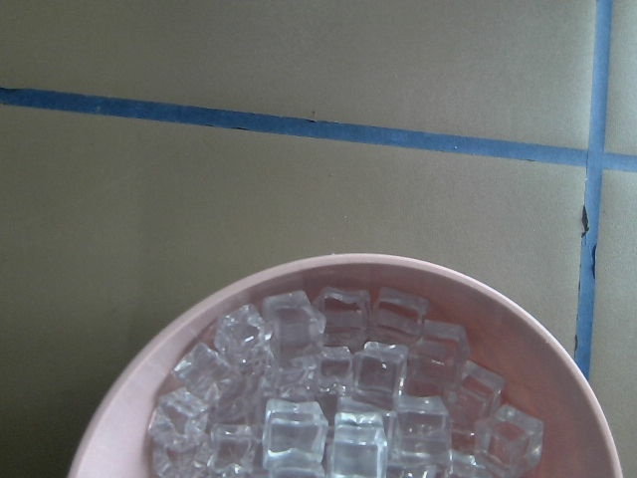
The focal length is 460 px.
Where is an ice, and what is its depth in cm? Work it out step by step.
Position in the image: (510, 435)
Edges: (476, 441), (541, 441)
Size in pixels = 541 - 476 = 65 px
Real size ≈ 2.8 cm
Distance from the camera = focal length · real size / size in pixels = 460 · 2.8 / 65 = 19.8 cm
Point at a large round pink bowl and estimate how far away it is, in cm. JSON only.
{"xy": [510, 343], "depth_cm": 19.4}
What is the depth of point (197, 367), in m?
0.20
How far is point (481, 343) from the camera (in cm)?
21.3
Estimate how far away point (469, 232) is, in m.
0.27
